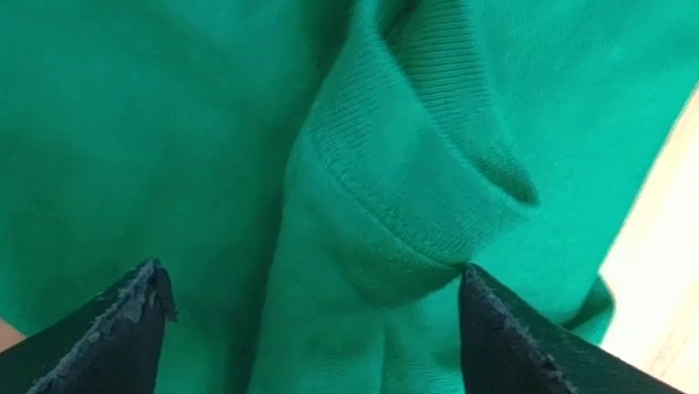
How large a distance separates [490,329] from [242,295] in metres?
0.065

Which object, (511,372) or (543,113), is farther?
(543,113)

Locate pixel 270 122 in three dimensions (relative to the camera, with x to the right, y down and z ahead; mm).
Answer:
(-16, -15, 155)

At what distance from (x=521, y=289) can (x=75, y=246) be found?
99 millimetres

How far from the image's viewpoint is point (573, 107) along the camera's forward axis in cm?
16.4

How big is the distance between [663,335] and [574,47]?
0.321 ft

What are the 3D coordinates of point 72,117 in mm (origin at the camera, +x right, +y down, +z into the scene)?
(-54, -16, 150)

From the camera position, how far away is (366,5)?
138mm

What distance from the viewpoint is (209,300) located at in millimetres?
169

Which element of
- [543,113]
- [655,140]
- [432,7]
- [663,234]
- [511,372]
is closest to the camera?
[511,372]

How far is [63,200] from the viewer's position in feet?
0.512

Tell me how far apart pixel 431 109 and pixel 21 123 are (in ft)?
0.259

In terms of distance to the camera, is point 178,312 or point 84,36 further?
point 178,312

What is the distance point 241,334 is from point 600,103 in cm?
9.2

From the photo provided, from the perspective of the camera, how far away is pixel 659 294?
21.1 cm

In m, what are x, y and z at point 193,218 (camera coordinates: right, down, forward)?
(-0.033, 0.004, 0.162)

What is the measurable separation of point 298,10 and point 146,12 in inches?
1.11

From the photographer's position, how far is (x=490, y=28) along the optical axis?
14.8 cm

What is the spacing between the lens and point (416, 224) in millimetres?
144

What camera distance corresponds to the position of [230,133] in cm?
15.6

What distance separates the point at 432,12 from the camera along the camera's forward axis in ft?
0.453

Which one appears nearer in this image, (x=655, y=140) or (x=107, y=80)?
(x=107, y=80)

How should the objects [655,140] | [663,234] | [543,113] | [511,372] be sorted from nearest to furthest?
[511,372] → [543,113] → [655,140] → [663,234]
